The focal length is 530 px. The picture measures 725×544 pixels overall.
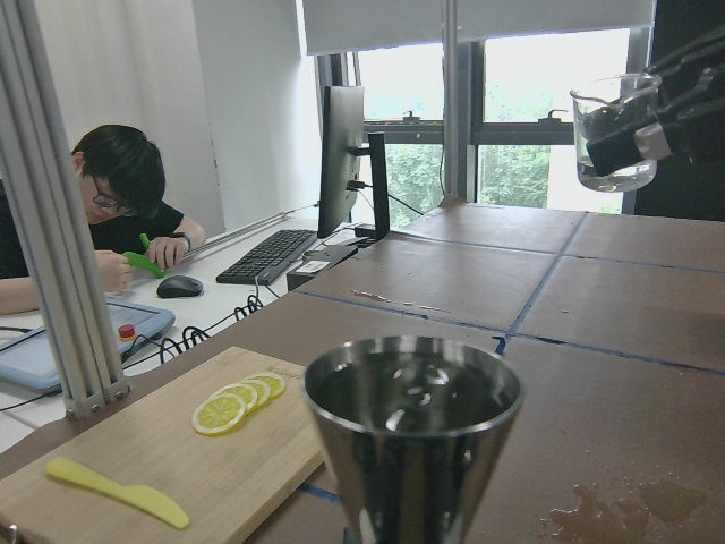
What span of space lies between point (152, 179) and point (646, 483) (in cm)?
124.8

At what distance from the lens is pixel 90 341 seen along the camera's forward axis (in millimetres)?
593

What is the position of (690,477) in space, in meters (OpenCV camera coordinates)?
(0.303, 0.188, 0.485)

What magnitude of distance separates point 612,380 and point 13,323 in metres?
1.17

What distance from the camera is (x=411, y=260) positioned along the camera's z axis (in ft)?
3.62

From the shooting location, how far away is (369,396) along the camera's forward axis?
0.470 feet

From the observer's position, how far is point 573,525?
17.28 inches

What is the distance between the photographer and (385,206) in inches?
53.98

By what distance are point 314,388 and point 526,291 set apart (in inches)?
33.35

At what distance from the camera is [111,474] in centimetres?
49.3

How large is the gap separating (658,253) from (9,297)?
1.39 meters

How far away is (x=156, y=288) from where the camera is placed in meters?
1.23

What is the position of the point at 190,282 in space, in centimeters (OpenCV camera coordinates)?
(-41.0, 1.8, 125.3)

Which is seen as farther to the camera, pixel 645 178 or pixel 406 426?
pixel 645 178

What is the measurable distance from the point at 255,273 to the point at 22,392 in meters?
0.58

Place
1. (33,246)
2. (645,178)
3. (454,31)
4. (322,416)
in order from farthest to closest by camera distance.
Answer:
(454,31) > (33,246) > (645,178) > (322,416)

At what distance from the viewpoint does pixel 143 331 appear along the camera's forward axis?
99.3 centimetres

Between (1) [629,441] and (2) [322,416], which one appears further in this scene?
(1) [629,441]

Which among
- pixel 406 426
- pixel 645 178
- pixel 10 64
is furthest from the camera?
pixel 10 64

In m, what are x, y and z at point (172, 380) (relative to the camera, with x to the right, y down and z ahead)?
(-0.243, 0.134, 0.673)

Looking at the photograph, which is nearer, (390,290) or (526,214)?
(390,290)

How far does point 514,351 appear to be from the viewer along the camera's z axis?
0.72 m

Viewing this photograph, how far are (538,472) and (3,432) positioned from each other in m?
0.74
